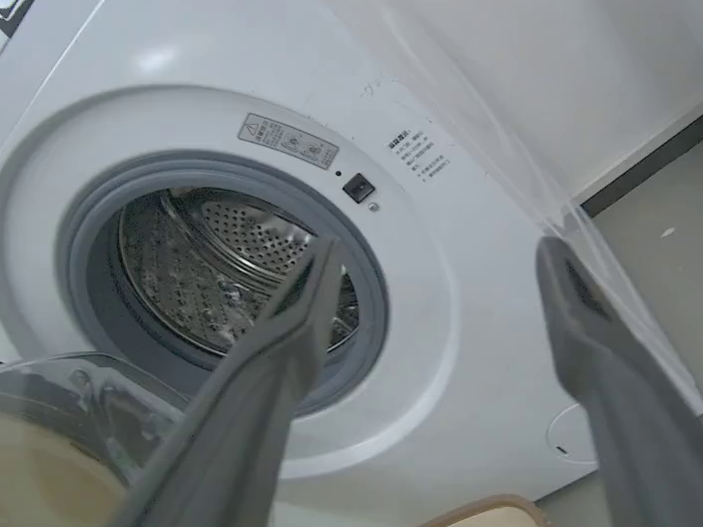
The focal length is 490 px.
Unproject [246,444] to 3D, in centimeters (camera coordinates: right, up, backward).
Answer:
(-1.4, -2.5, -7.3)

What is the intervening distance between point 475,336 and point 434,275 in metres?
0.08

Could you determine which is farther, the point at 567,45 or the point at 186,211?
the point at 186,211

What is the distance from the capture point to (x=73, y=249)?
528 millimetres

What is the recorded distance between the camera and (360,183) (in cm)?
43.9

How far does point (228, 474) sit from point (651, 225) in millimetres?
918

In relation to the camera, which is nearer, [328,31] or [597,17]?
[328,31]

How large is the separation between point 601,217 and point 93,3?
2.928 feet

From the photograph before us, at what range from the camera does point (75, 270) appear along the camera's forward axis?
1.778 feet

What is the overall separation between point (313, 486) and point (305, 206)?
388 mm

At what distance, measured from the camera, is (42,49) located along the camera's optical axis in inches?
16.20

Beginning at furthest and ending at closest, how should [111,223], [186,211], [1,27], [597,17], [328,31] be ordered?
[186,211] > [597,17] > [111,223] > [1,27] > [328,31]

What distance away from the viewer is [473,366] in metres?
0.52

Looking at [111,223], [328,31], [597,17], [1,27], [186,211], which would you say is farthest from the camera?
[186,211]

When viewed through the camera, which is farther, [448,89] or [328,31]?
[448,89]

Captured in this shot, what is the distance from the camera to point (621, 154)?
0.86 m

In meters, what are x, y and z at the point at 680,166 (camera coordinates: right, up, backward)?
(0.611, 0.180, -0.830)

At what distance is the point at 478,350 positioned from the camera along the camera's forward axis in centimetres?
50.2

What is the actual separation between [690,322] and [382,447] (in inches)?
17.73

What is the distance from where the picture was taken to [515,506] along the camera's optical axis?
0.51 meters

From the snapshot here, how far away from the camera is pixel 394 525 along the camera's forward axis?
2.242ft

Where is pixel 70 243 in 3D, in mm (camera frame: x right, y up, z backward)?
(-274, 22, -527)

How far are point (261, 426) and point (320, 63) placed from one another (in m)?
0.34
